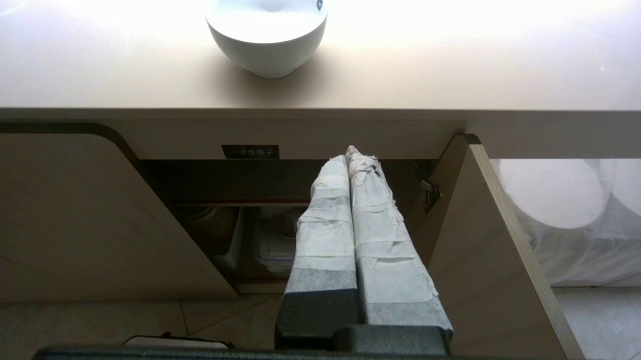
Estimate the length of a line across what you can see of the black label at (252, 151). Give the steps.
Real span ≈ 7.0 cm
Edges: (223, 151), (279, 152)
Apparent span = √((279 - 223)² + (152 - 151)²) = 56 px
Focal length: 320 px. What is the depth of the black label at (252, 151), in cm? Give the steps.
Distance = focal length · real span / apparent span = 320 · 7.0 / 56 = 40.0 cm
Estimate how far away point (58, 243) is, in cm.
63.6
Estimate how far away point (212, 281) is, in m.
0.97
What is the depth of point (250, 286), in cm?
115.6
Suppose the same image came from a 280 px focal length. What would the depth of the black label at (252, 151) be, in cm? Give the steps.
Distance = focal length · real span / apparent span = 280 · 7.0 / 56 = 35.0 cm
